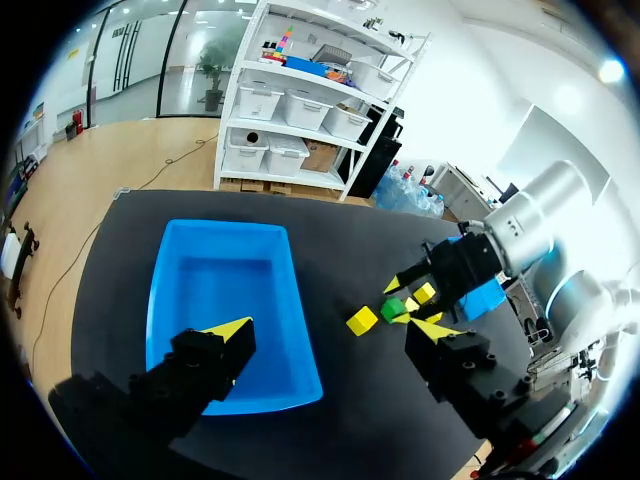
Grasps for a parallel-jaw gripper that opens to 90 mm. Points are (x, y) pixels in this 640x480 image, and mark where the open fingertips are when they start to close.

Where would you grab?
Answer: [[343, 304], [373, 342]]

